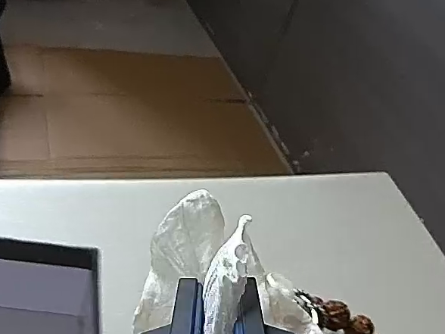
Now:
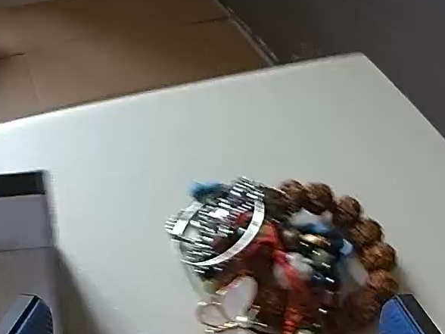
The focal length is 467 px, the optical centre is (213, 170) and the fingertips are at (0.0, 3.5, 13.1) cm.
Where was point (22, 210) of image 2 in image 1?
[65, 281]
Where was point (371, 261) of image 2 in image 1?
out of view
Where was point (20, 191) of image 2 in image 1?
[67, 263]
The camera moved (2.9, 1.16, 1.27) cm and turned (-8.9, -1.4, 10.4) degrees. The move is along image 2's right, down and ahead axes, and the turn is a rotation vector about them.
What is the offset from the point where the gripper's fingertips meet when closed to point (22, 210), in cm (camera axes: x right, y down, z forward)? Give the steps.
Match in image 1: (65, 281)
Lens distortion: noticeable, but triangulation still works here
With the camera's turn undone = (65, 281) rotated by (8.9, 1.4, -10.4) degrees = (97, 229)
Parallax in x = 97 − 22 = 75 px
Pixels from centre = 97 − 213 = -116 px
Depth = (focal length × move right − pixels from centre × move ahead) / parallax = (467 × 2.9 − (-116) × 1.27) / 75 = (1354.3 − (-147.32)) / 75 = 1501.62 / 75 = 20.0 cm
Right of the camera ≈ -8.7 cm
Down from the camera ≈ 1.8 cm
Offset = (right, down, depth) − fingertips = (-8.7, 1.8, 20.0) − (0.0, 3.5, 13.1) = (-8.7, -1.7, 6.9) cm
Would closing now pinch that exact spot? no
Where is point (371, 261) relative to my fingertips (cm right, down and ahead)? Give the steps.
Match in image 1: out of view, so can't triangulate
Depth ≈ 23.4 cm
Right of the camera ≈ 8.4 cm
Down from the camera ≈ 4.8 cm
Offset = (right, down, depth) − fingertips = (8.4, 4.8, 23.4) − (0.0, 3.5, 13.1) = (8.4, 1.3, 10.3) cm
Would closing now pinch that exact spot? no
